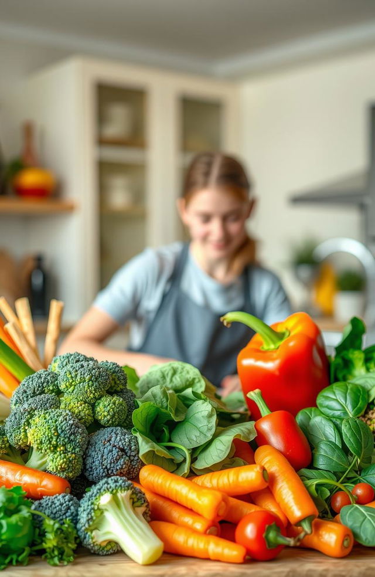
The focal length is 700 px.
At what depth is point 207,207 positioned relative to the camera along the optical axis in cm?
182

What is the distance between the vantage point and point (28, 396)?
0.88 meters

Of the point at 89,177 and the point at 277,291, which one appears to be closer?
the point at 277,291

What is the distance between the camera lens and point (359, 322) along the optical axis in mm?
1172

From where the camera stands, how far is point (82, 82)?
11.8 feet

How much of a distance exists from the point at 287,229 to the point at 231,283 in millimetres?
2471

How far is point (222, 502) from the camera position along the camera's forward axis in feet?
2.57

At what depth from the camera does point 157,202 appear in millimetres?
3936

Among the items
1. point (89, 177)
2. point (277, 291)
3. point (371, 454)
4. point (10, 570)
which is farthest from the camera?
point (89, 177)

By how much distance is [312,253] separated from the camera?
3.95 meters

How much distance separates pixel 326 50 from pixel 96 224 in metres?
1.63

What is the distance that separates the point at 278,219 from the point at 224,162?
8.58 ft

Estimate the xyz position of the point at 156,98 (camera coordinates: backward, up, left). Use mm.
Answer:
(-3910, 1059, 175)

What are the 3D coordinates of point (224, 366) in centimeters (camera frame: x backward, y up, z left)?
(-198, -22, -11)

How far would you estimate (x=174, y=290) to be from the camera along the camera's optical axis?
2006 millimetres

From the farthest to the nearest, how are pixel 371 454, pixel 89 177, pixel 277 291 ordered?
pixel 89 177 → pixel 277 291 → pixel 371 454

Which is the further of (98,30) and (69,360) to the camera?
(98,30)

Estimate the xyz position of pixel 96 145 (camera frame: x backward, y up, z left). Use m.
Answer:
(-3.72, 0.76, 0.48)

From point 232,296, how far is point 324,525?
1.28 meters

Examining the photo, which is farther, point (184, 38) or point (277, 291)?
point (184, 38)

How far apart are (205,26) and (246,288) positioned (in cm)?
222

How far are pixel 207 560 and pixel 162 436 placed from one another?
0.60 feet

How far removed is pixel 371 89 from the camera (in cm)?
395
